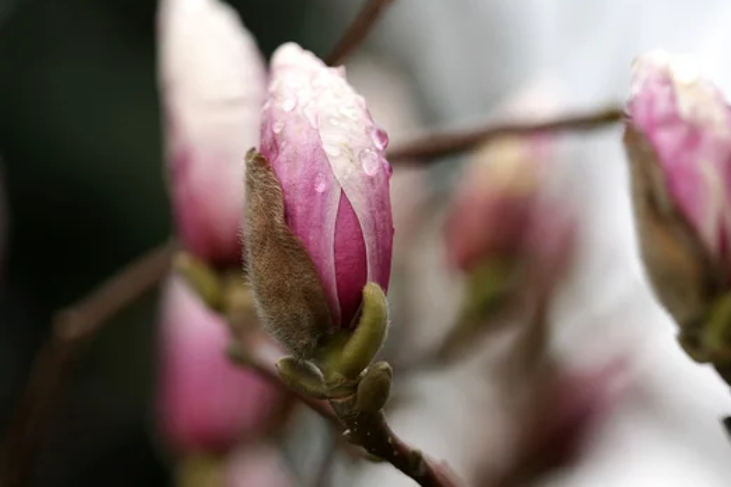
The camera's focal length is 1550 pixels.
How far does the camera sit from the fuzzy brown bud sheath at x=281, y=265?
22.7 cm
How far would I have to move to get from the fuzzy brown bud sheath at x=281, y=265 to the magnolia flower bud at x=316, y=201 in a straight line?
1.1 cm
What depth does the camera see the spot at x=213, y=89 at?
31.0 cm
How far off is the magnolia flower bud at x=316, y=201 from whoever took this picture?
22.7 cm
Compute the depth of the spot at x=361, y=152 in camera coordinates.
22.8 cm
